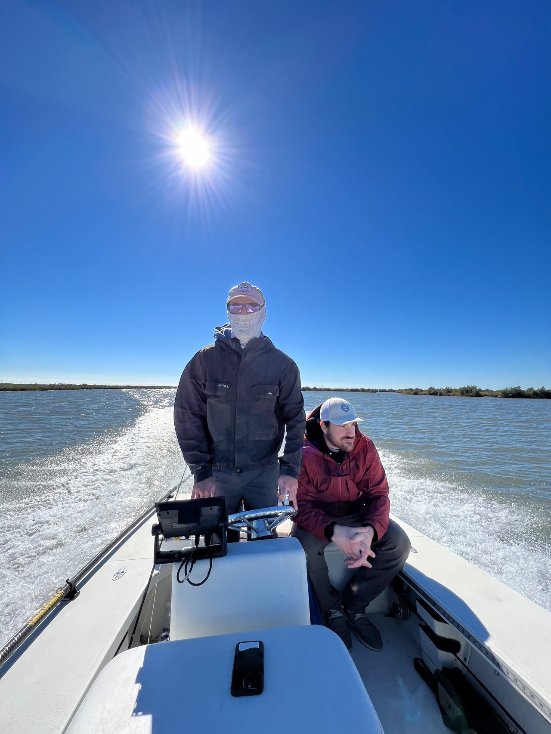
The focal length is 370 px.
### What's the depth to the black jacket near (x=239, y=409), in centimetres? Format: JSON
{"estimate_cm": 164.8}

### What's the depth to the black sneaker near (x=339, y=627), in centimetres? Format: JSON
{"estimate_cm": 165.2}

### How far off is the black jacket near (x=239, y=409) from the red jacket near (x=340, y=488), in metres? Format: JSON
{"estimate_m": 0.674}

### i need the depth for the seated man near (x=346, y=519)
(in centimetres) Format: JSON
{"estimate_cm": 184.4}

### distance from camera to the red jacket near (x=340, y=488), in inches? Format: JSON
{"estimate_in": 72.6}

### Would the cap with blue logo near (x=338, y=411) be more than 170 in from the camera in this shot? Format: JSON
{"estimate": false}

